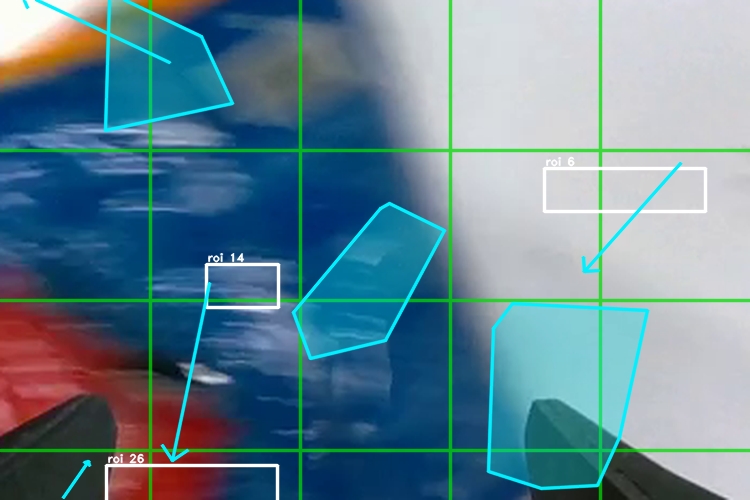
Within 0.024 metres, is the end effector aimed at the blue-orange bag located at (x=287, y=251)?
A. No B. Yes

A. No

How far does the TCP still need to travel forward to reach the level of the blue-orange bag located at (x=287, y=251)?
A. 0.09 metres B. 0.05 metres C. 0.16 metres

A. 0.09 metres

